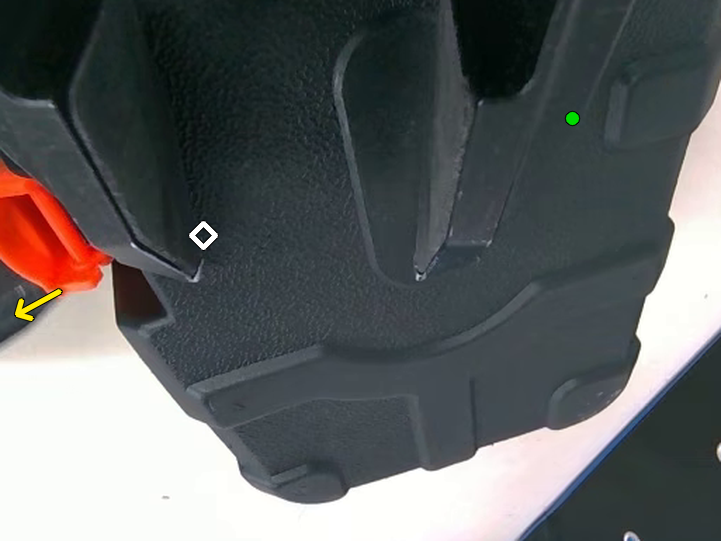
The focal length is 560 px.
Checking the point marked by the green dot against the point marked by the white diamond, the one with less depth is the point marked by the green dot.
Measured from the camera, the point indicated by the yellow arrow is 13 cm away.
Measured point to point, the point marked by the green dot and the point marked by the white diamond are 6 cm apart.
